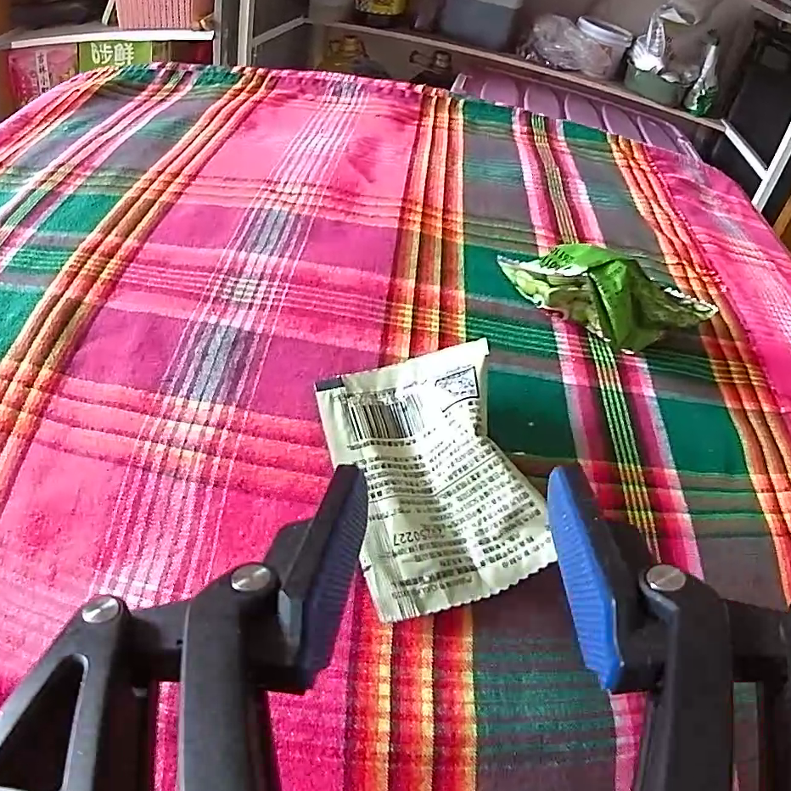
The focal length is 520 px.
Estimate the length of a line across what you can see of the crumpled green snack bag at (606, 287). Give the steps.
Real size ≈ 3.4 cm
Edge pixels: (584, 327), (626, 253)
Size in the image = sqrt((626 - 584)^2 + (327 - 253)^2) = 85 px
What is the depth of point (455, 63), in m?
1.050
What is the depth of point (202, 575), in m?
0.114
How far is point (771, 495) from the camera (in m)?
0.169
